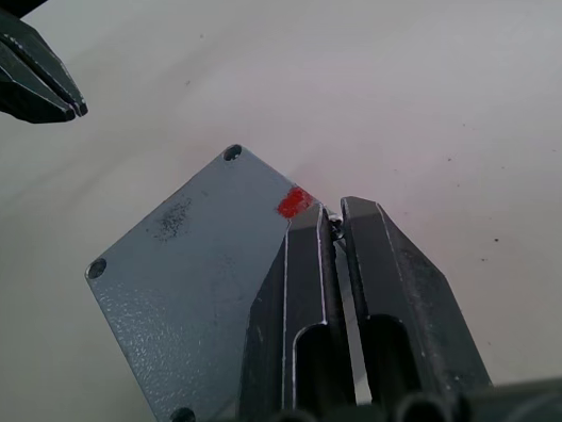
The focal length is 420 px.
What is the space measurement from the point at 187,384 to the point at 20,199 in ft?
0.695

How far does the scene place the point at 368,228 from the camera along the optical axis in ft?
0.286

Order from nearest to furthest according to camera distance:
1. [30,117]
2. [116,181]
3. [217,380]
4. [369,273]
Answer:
[369,273] → [217,380] → [30,117] → [116,181]

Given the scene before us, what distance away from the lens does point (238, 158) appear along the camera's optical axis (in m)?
0.150

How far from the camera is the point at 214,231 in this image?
130mm

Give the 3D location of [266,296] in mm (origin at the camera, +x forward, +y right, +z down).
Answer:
(84, -3, 17)

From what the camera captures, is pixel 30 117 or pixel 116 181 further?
pixel 116 181

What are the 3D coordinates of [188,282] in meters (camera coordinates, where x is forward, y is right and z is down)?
(0.121, -0.026, 0.021)

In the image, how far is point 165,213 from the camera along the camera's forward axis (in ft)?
0.462

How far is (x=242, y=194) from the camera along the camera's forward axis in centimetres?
13.7

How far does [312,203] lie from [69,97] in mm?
85

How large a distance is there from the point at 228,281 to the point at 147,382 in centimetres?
3.2

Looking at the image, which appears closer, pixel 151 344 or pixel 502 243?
pixel 151 344

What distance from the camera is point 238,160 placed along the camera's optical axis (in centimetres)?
14.9

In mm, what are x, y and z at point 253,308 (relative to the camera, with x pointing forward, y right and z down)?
(85, -5, 20)

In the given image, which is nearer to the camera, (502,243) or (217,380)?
(217,380)

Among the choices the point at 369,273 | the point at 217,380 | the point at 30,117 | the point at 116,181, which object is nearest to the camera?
the point at 369,273

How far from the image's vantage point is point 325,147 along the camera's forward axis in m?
0.212

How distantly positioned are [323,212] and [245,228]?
0.083 ft

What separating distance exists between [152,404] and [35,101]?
9.6 cm

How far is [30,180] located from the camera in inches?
10.56

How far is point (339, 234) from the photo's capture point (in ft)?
0.385
